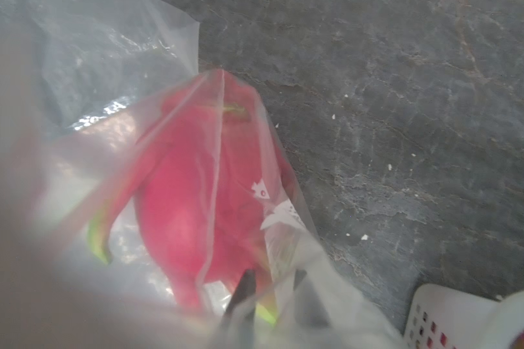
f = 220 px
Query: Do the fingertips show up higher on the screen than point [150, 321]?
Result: Yes.
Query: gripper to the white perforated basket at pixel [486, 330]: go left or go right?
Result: Right.
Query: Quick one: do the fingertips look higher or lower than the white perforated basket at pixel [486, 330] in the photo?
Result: Higher.
